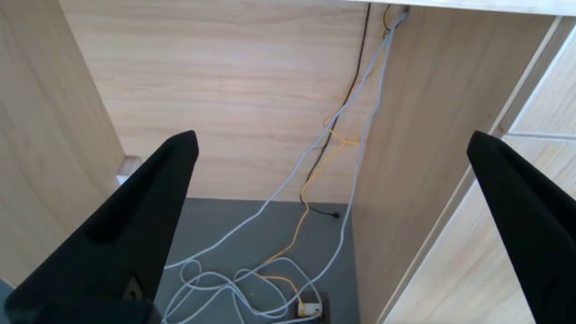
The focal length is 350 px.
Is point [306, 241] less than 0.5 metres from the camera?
No
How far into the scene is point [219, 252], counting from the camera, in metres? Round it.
1.14 metres
